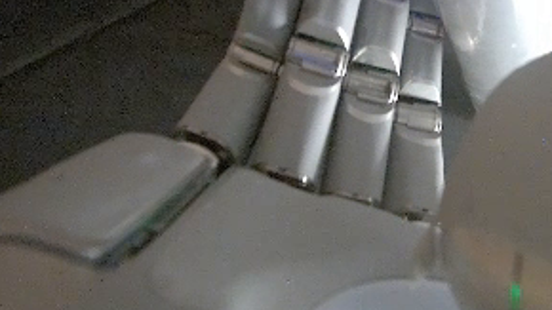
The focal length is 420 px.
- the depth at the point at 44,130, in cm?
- 43.2 cm
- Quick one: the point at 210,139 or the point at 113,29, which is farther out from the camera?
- The point at 113,29
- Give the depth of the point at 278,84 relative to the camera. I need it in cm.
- 11.1 cm
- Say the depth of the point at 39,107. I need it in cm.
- 43.1 cm
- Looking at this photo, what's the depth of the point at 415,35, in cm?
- 11.6 cm
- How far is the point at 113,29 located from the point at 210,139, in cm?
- 38.7 cm
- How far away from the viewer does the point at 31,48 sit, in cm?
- 43.1 cm
